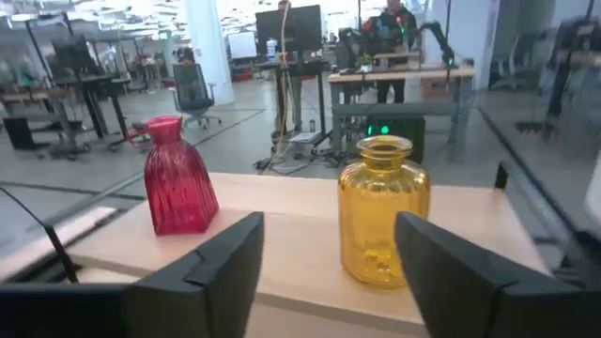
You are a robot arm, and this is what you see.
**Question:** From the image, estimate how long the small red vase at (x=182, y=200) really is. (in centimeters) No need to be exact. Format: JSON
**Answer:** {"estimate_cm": 11}

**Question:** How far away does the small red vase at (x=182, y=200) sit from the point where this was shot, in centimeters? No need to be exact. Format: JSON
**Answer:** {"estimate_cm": 29}

